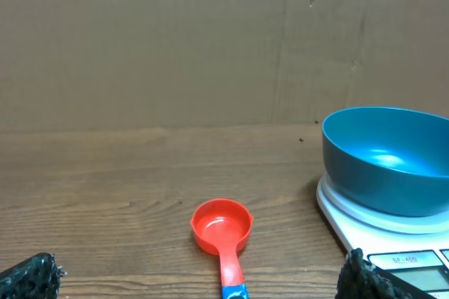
For alignment with the blue bowl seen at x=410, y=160, what lateral step should the arm take?
1: 10 inches left
2: 10 inches right
2
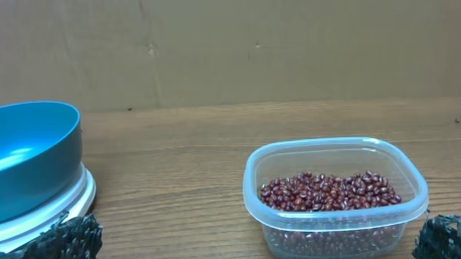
For alignment with the blue bowl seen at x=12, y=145, what lateral step should the arm take?
1: 12 inches right
2: 12 inches left
2
